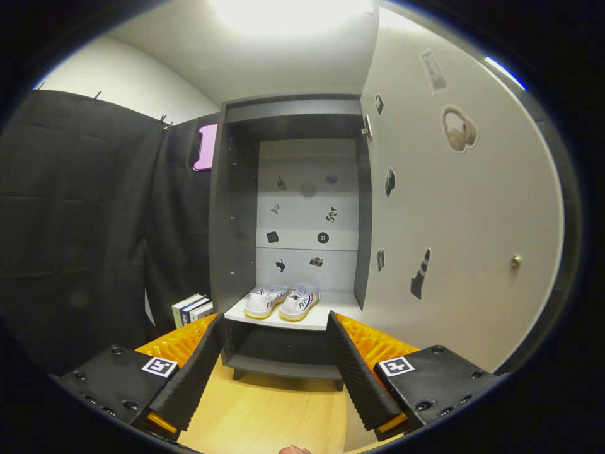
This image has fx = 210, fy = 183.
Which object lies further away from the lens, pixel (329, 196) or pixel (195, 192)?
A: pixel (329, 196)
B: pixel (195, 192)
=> B
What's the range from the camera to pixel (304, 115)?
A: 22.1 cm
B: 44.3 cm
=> B
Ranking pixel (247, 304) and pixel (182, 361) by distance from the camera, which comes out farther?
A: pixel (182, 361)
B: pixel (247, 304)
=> B
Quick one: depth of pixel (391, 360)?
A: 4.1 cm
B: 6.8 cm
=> B
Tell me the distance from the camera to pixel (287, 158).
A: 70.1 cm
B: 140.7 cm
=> A
